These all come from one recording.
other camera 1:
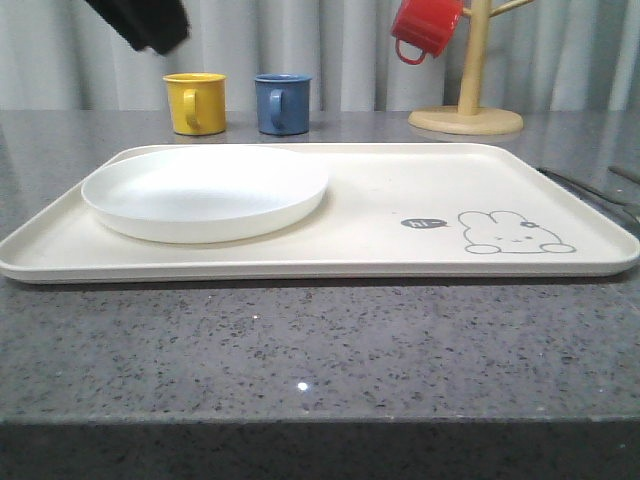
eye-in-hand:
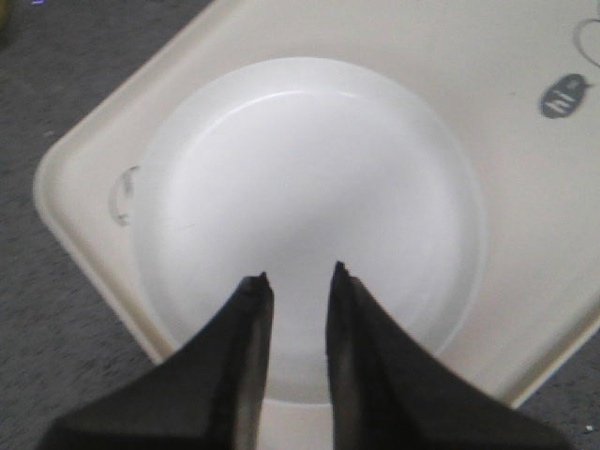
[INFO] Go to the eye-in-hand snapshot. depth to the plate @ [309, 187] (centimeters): 25.8
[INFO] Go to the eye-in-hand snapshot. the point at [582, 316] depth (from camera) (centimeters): 22.4
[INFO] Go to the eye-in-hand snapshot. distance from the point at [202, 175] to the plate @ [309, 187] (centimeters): 6.4
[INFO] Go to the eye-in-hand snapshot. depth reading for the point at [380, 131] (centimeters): 25.5
